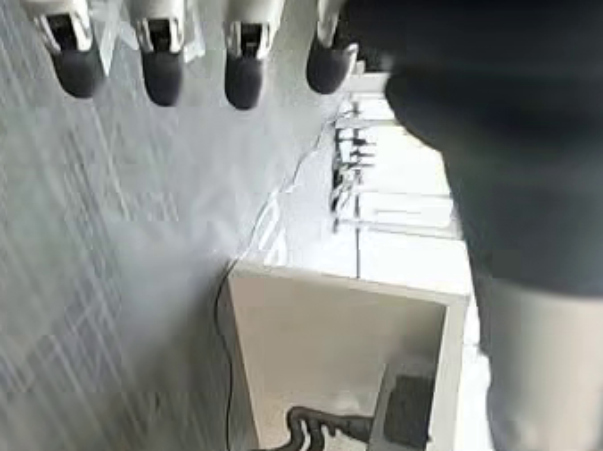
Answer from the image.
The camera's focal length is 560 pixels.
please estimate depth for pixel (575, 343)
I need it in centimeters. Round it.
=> 7 centimeters
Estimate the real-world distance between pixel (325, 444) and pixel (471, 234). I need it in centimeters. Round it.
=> 162 centimeters
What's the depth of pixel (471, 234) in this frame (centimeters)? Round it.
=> 7 centimeters
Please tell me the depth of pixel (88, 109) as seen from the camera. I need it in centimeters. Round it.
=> 106 centimeters
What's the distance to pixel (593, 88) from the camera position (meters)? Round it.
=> 0.05 meters
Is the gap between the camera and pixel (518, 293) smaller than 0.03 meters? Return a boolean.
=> False
